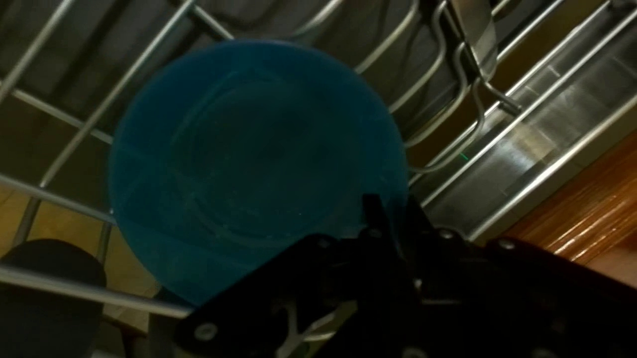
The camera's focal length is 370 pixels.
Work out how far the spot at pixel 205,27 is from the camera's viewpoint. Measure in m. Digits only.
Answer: 0.173
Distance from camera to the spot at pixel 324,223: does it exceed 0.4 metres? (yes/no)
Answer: No
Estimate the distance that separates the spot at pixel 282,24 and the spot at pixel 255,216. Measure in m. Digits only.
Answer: 0.104
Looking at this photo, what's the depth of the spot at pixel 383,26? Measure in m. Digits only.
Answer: 0.207
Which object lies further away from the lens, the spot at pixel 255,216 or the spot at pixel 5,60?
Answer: spot at pixel 255,216
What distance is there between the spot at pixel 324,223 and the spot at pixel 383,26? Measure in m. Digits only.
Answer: 0.116
